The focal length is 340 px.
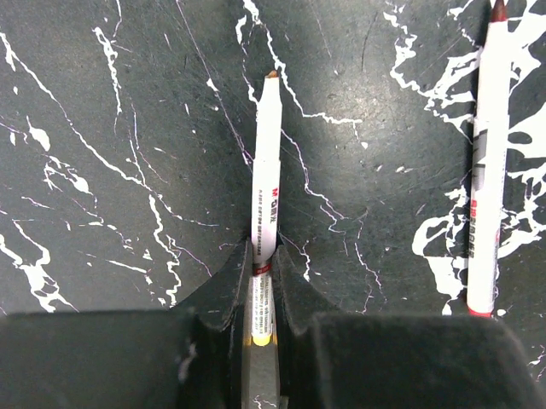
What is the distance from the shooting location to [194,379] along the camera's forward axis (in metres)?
0.037

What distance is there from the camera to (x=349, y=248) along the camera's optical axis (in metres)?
0.148

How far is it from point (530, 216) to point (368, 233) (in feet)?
0.219

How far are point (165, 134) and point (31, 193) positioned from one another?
6.6 cm

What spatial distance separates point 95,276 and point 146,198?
0.055 m

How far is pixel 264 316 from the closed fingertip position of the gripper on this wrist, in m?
0.031

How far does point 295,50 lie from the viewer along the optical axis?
108 mm

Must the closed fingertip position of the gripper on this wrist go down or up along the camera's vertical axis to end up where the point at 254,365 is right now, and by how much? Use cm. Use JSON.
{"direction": "down", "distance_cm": 7.4}

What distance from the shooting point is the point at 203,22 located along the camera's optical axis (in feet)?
0.343

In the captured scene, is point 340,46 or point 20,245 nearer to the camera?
point 340,46

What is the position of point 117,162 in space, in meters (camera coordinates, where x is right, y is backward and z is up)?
(-0.058, -0.130, 0.017)

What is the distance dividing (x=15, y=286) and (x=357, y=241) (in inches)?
6.65

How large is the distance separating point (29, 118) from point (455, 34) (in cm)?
15.0

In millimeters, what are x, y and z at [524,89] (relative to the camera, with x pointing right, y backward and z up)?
(87, -112, 40)

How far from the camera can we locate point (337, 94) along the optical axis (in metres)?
0.115

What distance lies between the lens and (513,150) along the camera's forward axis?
4.84 inches

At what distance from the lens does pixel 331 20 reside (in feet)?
0.338

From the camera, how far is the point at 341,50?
0.353 ft

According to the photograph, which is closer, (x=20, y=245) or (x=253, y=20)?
(x=253, y=20)

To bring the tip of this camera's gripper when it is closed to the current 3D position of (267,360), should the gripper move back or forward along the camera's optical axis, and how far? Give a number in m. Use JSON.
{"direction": "forward", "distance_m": 0.042}

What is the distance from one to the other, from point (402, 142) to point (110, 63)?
0.106 meters

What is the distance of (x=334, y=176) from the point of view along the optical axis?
131 mm

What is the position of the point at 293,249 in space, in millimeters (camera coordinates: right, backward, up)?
(12, -149, -19)

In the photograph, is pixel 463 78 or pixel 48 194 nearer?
pixel 463 78

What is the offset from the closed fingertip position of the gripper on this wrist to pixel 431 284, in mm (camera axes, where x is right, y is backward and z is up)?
(80, -9, -18)
